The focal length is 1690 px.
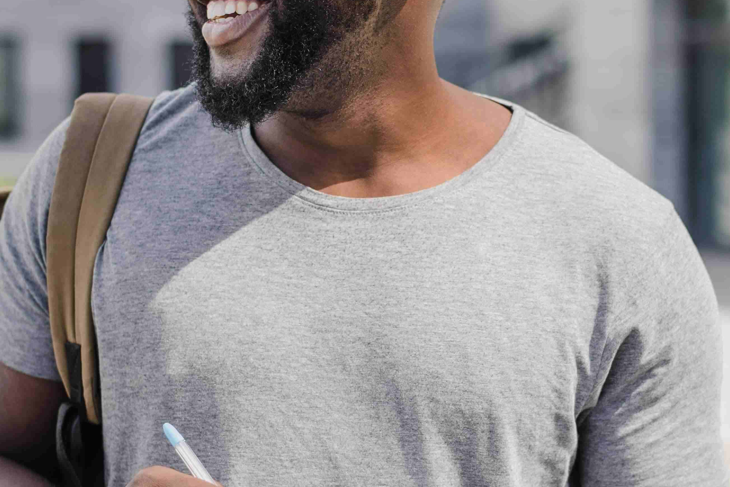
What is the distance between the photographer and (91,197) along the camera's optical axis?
1.83m

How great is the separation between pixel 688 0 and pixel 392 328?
66.2ft

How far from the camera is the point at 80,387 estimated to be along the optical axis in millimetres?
1856

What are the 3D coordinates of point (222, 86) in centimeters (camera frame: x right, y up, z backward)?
(-15, 16, -177)

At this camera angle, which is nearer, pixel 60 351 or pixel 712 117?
pixel 60 351

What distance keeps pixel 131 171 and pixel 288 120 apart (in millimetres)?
180

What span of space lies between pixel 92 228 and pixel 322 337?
11.3 inches

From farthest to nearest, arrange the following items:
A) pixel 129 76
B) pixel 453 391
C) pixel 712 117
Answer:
pixel 129 76, pixel 712 117, pixel 453 391

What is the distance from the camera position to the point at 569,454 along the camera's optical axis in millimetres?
1767

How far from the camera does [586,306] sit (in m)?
1.72

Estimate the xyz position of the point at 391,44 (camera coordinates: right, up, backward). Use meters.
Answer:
(0.03, 0.21, -1.81)

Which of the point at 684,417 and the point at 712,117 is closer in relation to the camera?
the point at 684,417

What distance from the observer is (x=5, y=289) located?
6.17ft

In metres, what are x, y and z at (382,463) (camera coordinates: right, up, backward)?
(0.02, -0.22, -1.70)

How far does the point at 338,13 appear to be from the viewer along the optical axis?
1.75 m

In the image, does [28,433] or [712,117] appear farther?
[712,117]

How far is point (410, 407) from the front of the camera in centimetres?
169

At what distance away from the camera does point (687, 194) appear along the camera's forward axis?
21.2 metres

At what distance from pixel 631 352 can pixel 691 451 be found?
5.2 inches

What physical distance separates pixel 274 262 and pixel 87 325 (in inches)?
8.4

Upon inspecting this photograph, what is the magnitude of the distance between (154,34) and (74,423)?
2778cm

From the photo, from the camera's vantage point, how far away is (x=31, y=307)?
1.86 m

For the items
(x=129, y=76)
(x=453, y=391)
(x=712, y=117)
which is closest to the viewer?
(x=453, y=391)
